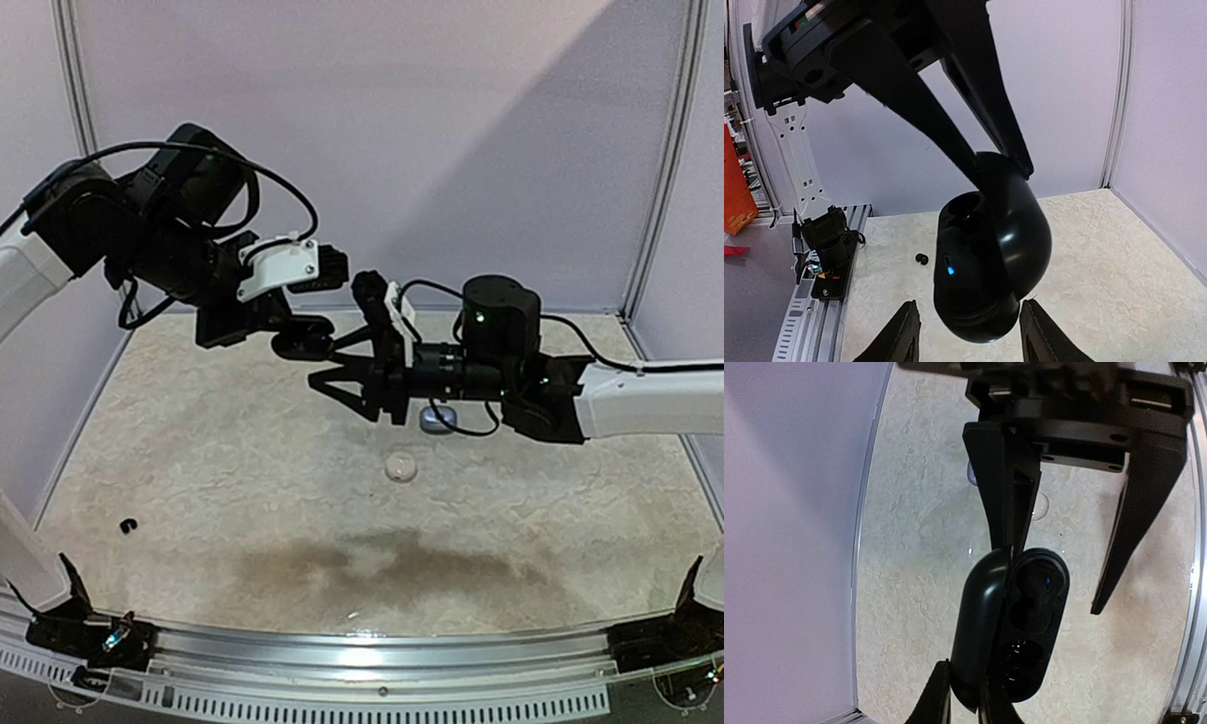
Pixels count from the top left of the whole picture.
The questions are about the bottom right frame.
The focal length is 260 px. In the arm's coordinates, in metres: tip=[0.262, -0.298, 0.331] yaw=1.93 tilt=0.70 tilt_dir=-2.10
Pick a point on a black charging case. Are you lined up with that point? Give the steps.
Black charging case: pixel (1015, 626)
Where the gripper would land if lowered vertically: (965, 672)
Offset right in the image ≈ 0.018 m
Offset up in the image ≈ 0.020 m
Image right, in the arm's axes = (cos(yaw), sin(yaw)) = (cos(1.93), sin(1.93)) = (-0.352, 0.936)
Image up, in the arm's axes = (-sin(yaw), cos(yaw)) = (-0.936, -0.352)
Move = offset right × image right + offset up × image up = 0.018 × (-0.352, 0.936) + 0.020 × (-0.936, -0.352) = (-0.025, 0.010) m
Goal = tip + move = (0.262, -0.298) + (-0.025, 0.010) = (0.237, -0.288) m
Length of the move = √((-0.025)² + 0.010²) = 0.027 m
Lined up (within 0.02 m)? 0.027 ≥ 0.02, so no
